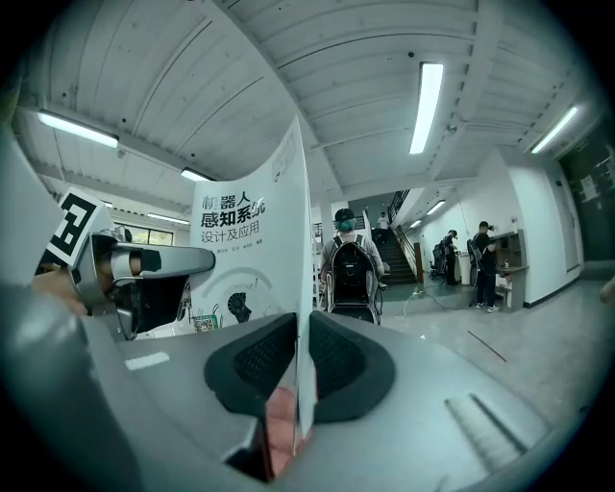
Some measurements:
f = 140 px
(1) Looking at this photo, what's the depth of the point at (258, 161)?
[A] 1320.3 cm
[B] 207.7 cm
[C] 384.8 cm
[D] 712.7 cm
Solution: B
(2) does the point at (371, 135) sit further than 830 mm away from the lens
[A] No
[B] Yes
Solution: B
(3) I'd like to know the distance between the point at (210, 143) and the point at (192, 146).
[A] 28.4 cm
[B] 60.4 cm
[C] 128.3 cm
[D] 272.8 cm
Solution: A
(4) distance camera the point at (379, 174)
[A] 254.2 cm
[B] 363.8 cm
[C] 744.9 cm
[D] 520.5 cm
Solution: A
